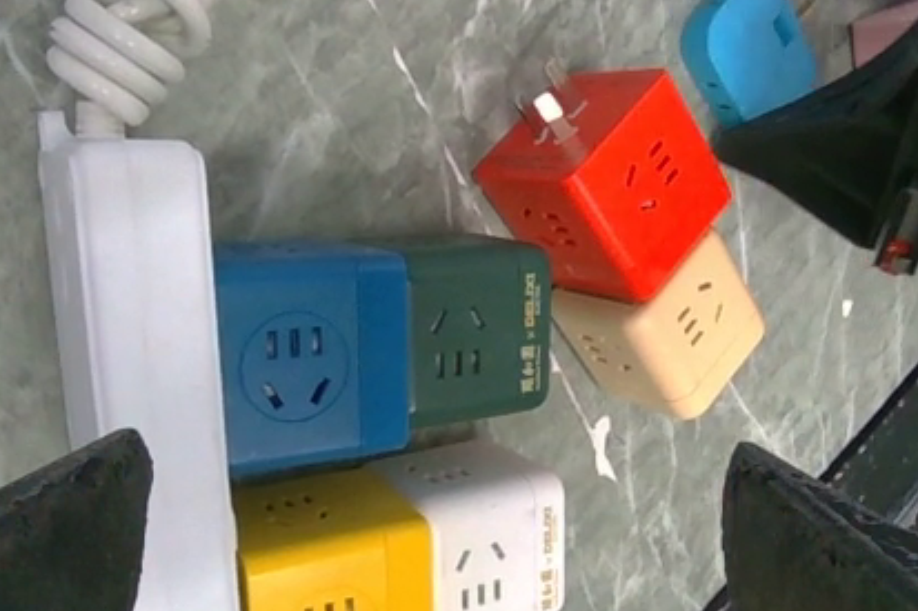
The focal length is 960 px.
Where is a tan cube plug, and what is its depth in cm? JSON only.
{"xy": [663, 349], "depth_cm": 35.6}
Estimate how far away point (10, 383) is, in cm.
28.4
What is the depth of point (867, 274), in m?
0.52
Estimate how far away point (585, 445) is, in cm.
42.1
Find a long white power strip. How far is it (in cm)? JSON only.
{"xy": [121, 187], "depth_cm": 21.5}
